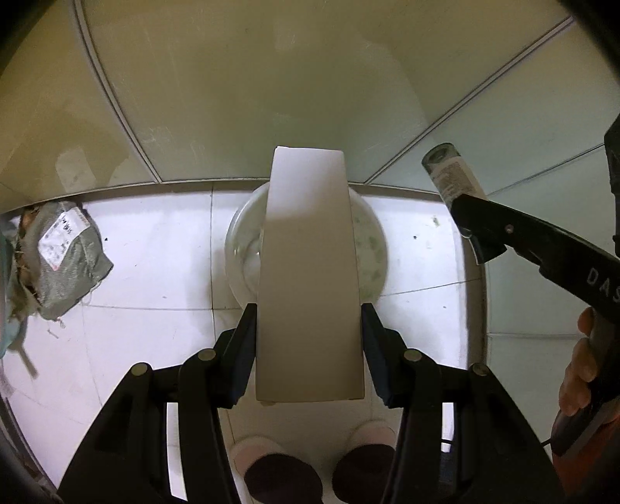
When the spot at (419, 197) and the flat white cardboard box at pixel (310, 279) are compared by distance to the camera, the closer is the flat white cardboard box at pixel (310, 279).
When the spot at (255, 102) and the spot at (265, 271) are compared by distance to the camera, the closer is the spot at (265, 271).
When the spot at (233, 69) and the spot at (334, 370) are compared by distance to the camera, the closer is the spot at (334, 370).
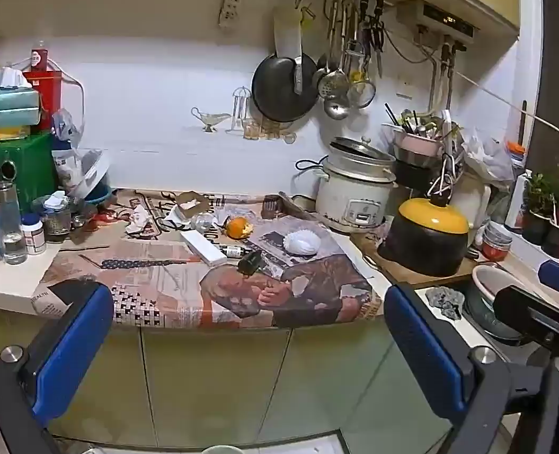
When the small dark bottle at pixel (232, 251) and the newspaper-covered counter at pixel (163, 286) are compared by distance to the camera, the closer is the newspaper-covered counter.
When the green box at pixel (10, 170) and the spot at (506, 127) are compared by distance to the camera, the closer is the green box at pixel (10, 170).
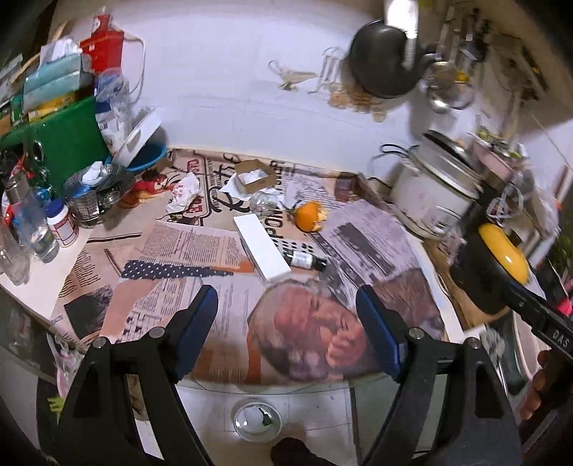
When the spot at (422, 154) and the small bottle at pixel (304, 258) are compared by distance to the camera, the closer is the small bottle at pixel (304, 258).
